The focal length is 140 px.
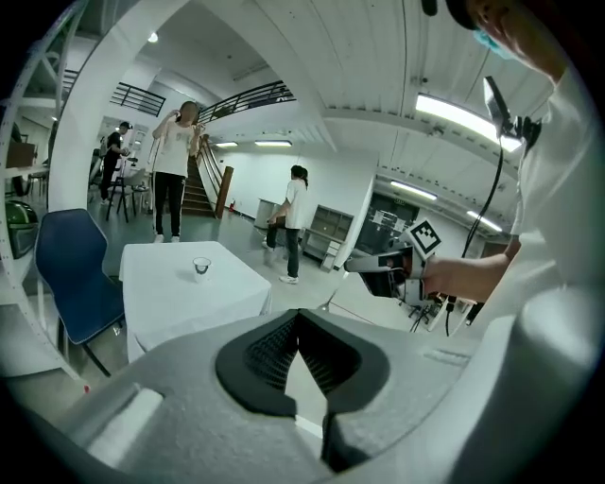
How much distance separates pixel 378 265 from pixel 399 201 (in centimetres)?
604.3

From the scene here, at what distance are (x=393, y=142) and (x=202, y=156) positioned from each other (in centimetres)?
523.2

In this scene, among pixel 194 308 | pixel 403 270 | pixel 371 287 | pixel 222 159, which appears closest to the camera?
pixel 403 270

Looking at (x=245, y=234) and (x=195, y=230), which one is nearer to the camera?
(x=195, y=230)

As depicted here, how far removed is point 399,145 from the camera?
2174 mm

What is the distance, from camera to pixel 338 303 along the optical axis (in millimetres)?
2015

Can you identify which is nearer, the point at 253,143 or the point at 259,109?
the point at 259,109

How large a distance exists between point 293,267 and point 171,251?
1663 millimetres

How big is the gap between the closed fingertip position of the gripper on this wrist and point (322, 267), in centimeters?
317.6

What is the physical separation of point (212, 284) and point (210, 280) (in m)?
0.031

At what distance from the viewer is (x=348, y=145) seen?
118.43 inches

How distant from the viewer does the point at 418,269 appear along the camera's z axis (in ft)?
0.679

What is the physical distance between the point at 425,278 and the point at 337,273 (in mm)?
3081

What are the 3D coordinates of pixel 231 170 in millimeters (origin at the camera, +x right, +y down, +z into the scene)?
(-1698, -1691, 3079)

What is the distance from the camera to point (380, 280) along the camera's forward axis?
0.833ft

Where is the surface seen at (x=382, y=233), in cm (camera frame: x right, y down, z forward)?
(319.5, -27.1, 515.3)

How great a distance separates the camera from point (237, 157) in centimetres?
450.3

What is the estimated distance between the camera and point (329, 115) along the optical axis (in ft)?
6.421

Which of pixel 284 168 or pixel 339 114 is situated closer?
pixel 339 114

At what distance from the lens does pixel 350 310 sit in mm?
1938

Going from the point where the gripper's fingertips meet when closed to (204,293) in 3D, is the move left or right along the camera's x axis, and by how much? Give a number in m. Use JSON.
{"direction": "left", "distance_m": 0.409}

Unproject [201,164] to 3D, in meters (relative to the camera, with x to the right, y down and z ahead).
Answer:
(-3.223, -2.445, 3.785)

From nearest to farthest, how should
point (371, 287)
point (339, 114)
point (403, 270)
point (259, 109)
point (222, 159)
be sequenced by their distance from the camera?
point (403, 270)
point (371, 287)
point (339, 114)
point (259, 109)
point (222, 159)

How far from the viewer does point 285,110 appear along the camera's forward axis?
7.796 ft

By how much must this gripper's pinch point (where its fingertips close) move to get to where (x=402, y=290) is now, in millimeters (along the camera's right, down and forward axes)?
(183, 43, 118)

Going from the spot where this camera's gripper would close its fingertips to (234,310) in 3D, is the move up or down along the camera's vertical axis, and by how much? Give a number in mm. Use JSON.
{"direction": "down", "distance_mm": 257}

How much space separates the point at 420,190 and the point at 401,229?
7.573ft
